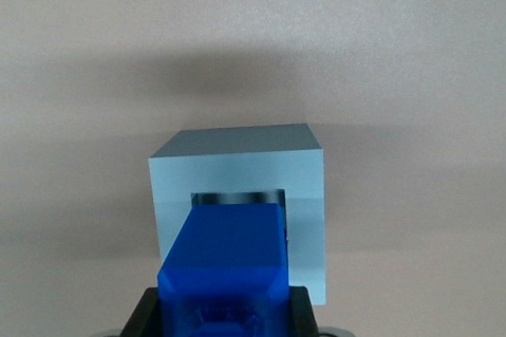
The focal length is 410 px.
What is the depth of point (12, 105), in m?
0.288
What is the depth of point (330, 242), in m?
0.308
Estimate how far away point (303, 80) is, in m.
0.280
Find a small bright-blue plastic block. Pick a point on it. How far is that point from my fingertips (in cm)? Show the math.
Where the fingertips would meet: at (229, 297), depth ≈ 15.5 cm
Small bright-blue plastic block: at (223, 275), depth ≈ 14.4 cm
Forward = object depth − fingertip depth = 14.4 − 15.5 = -1.1 cm
Right of the fingertips ≈ -0.1 cm
Down from the fingertips ≈ -1.1 cm
Distance = √(forward² + right² + down²) = √((-1.1)² + (-0.1)² + (-1.1)²) = 1.6 cm
